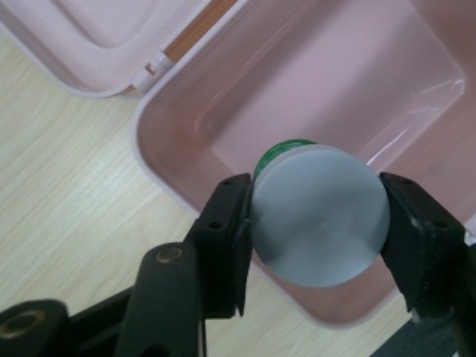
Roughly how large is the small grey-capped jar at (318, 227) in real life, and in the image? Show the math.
Real size ≈ 4.1 cm
Edge pixels: (313, 286), (327, 146)
Size in pixels = √((327 − 313)² + (286 − 146)²) = 141 px
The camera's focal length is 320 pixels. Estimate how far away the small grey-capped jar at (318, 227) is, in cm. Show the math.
Distance = focal length × real size / size in pixels = 320 × 4.1 / 141 = 9.3 cm
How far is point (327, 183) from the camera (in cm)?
9.0
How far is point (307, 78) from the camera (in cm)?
27.0
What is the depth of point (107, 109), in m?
0.261
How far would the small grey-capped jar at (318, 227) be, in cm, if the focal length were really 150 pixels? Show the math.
Distance = focal length × real size / size in pixels = 150 × 4.1 / 141 = 4.4 cm
